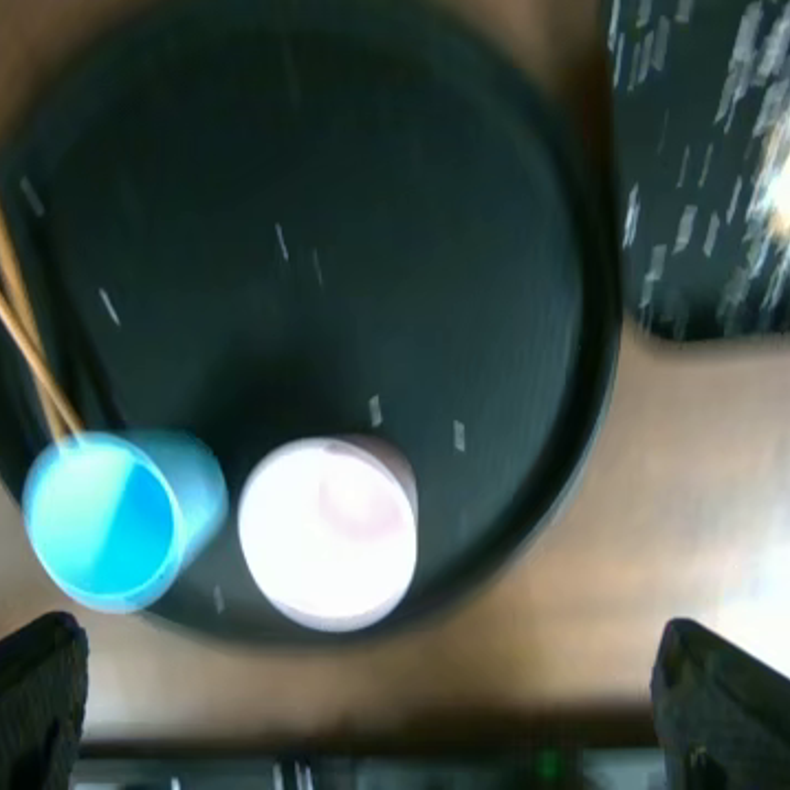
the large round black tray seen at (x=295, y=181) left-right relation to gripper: left
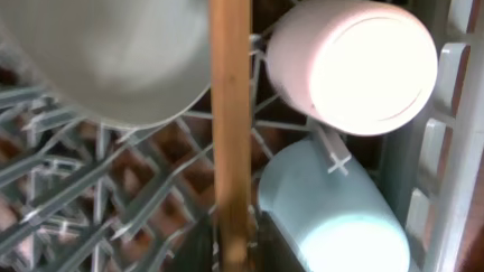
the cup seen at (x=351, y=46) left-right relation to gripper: right
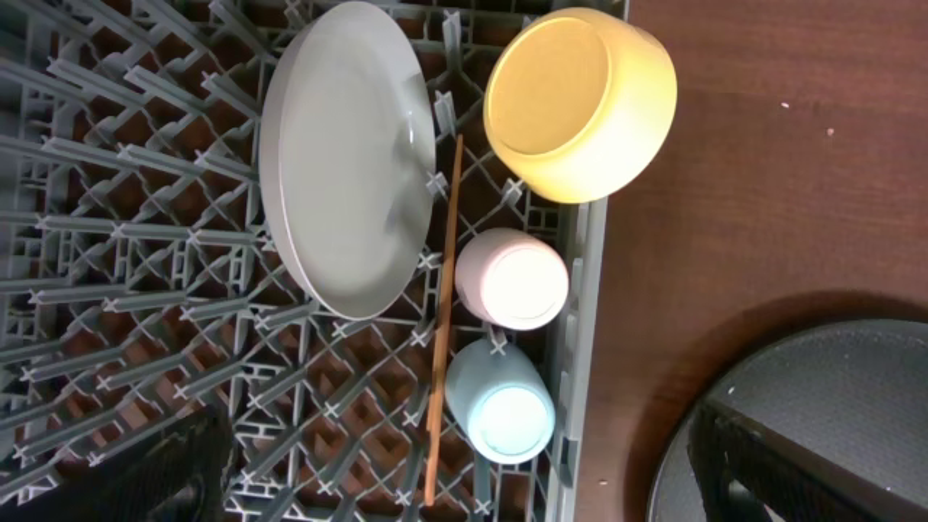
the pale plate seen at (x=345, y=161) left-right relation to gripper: left
